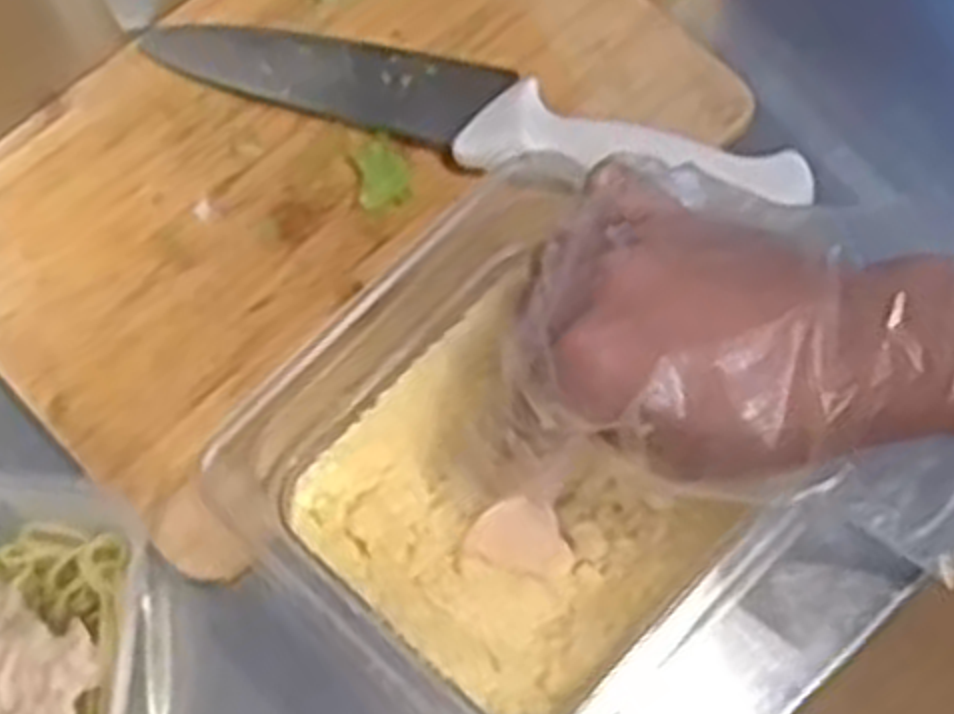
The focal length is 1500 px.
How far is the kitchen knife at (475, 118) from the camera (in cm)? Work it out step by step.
Edge pixels: (136, 43), (813, 193)
Actual size across the view ~ 27.5 cm
Apparent size = sqrt((813 - 136)**2 + (193 - 43)**2) = 693 px
Distance = focal length * actual size / apparent size = 1500 * 27.5 / 693 = 59.5 cm
